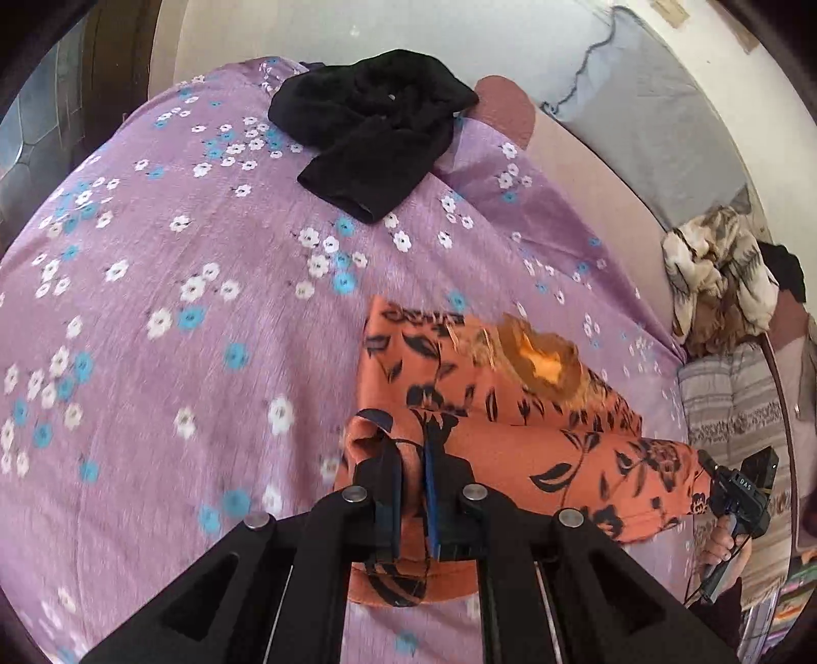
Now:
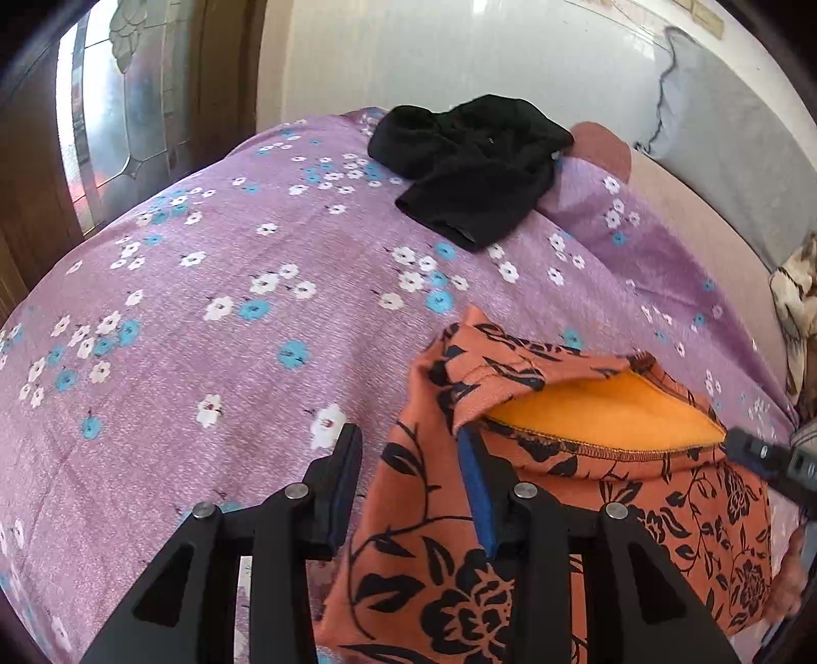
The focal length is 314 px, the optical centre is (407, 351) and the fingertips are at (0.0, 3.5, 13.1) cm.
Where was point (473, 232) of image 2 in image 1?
[371, 204]
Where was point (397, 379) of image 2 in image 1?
[320, 363]
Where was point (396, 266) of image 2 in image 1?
[304, 252]
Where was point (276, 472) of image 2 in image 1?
[253, 457]
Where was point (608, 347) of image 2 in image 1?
[490, 304]
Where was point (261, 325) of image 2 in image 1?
[202, 333]
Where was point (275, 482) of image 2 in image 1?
[254, 466]
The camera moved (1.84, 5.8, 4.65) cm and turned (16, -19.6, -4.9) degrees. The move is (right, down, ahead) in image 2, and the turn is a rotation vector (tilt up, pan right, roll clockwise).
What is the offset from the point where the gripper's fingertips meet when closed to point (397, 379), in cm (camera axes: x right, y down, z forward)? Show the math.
In image 1: (320, 363)
Lens distortion: small
Without the rotation = (320, 363) rotated by (-16, 19.6, 4.9) degrees = (424, 450)
Parallax in y = 450 - 379 = 71 px
Pixels from centre = 450 - 351 = 99 px
Depth = (focal length * move down - pixels from centre * move ahead) / parallax = (314 * 5.8 - 99 * 4.65) / 71 = (1821.2 - 460.35) / 71 = 1360.85 / 71 = 19.2 cm
Right of the camera = (x - centre x) * depth / focal length = (397 - 407) * 19.2 / 314 = -0.6 cm
Down from the camera = (y - centre y) * depth / focal length = (379 - 351) * 19.2 / 314 = 1.7 cm
From the fingertips = (right, down, depth) - fingertips = (-0.6, 1.7, 19.2) - (0.0, 3.5, 13.1) = (-0.6, -1.8, 6.1) cm
Would the fingertips close on that exact spot? no
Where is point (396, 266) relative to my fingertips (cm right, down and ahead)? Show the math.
In image 1: (304, 252)
Lens distortion: too large to triangulate
Estimated depth: about 26.7 cm
Right of the camera: about -0.9 cm
Down from the camera: about -7.4 cm
From the fingertips = (right, down, depth) - fingertips = (-0.9, -7.4, 26.7) - (0.0, 3.5, 13.1) = (-0.9, -10.9, 13.6) cm
Would the fingertips close on that exact spot? no
